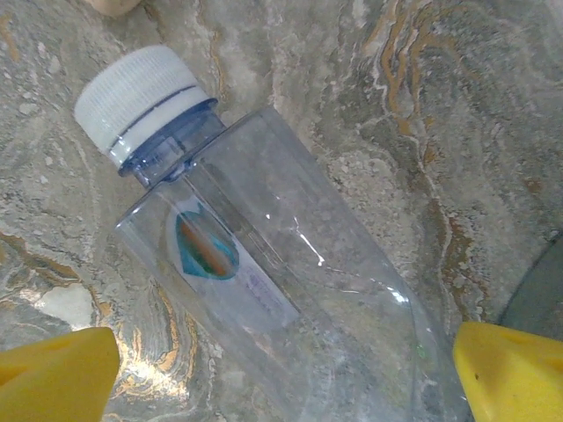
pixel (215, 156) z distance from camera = 124 mm
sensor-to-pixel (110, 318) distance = 129 mm
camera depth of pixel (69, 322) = 127 mm
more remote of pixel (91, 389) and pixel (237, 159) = Pixel (237, 159)
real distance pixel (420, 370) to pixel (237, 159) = 119 mm
